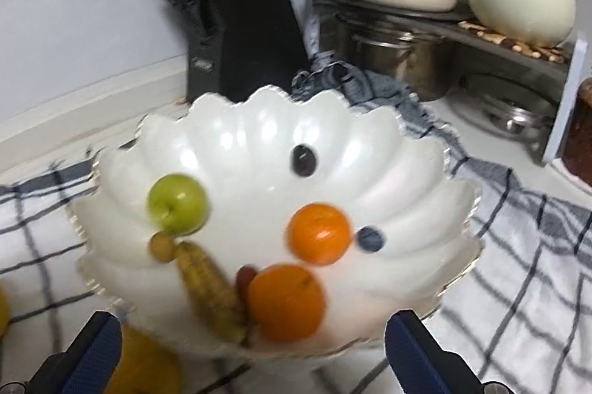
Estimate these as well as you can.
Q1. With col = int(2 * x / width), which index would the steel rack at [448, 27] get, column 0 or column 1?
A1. column 1

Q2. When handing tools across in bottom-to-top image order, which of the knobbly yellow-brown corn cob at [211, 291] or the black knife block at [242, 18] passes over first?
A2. the knobbly yellow-brown corn cob

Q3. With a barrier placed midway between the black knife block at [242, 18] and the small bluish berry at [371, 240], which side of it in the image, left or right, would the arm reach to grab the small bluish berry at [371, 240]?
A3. right

